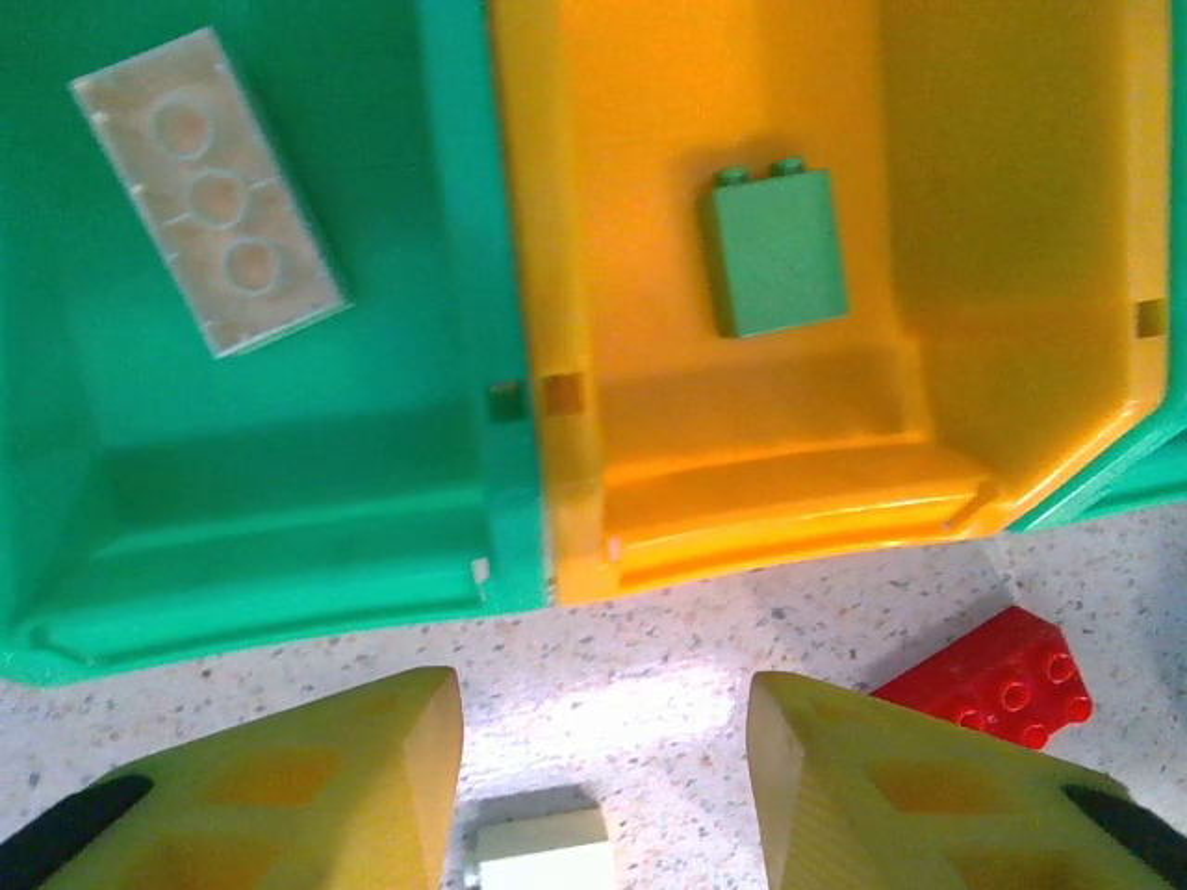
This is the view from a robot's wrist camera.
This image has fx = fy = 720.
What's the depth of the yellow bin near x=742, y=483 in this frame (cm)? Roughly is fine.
18 centimetres
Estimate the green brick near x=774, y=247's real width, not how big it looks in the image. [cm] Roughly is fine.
3 centimetres
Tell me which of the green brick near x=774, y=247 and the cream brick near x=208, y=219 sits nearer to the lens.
The cream brick
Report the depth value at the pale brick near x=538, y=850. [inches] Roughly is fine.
8 inches
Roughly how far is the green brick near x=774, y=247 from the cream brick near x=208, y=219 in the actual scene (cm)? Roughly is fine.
13 centimetres
